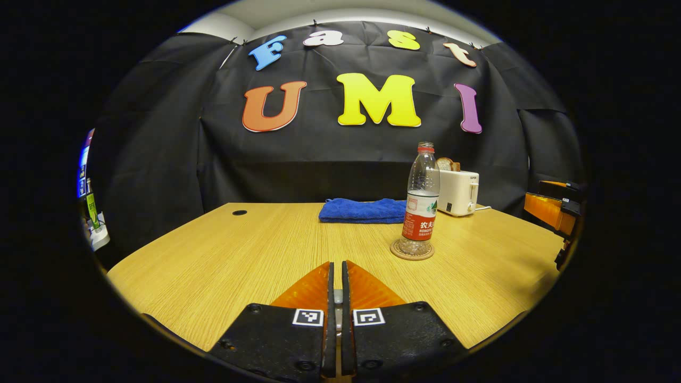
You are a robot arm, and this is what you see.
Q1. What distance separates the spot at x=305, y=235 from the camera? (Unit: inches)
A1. 14.7

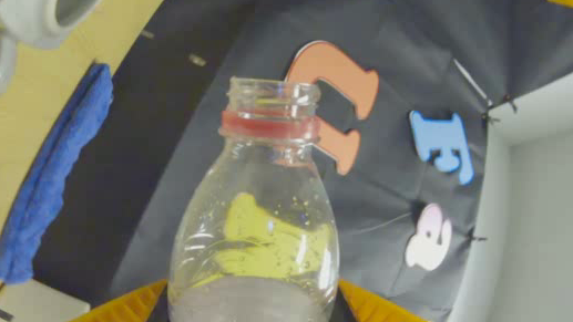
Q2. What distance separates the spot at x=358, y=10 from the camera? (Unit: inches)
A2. 39.0

